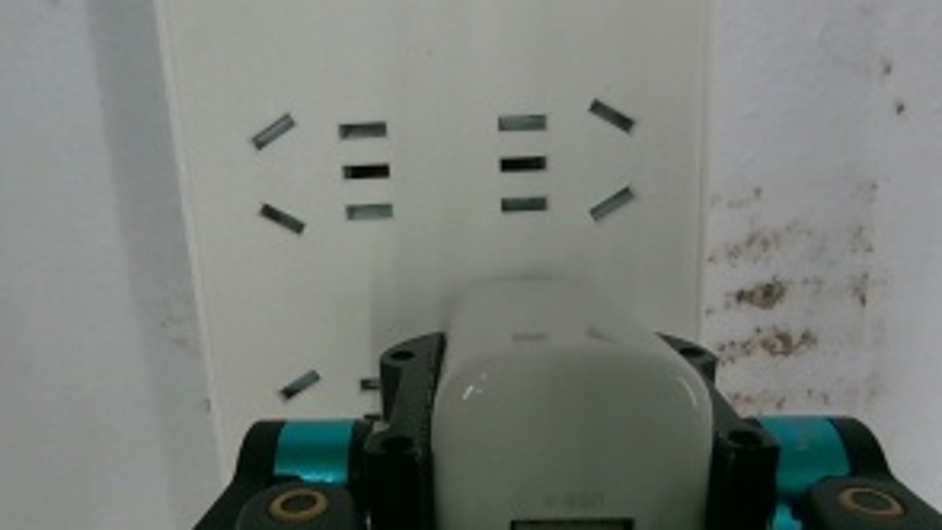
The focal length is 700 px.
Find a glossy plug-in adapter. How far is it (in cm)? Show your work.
Pixel: (569, 413)
Endpoints: (435, 507), (704, 507)
Size in pixels = 704 - 435 = 269 px
True size ≈ 2.9 cm
Depth = focal length * true size / size in pixels = 700 * 2.9 / 269 = 7.5 cm
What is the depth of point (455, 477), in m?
0.074
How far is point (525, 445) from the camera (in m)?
0.073
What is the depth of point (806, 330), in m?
0.147
